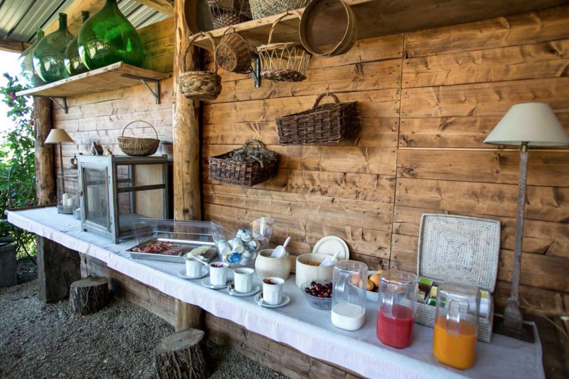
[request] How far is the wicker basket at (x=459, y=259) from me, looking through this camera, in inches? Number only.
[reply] 60.3
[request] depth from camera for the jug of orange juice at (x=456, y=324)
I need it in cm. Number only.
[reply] 119.8
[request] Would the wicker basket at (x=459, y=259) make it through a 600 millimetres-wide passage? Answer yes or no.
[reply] yes
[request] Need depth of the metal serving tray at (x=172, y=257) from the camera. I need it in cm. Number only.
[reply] 196.4
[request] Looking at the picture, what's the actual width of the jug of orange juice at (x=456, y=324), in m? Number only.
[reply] 0.131
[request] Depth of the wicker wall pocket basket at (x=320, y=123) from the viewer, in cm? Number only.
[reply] 157.1
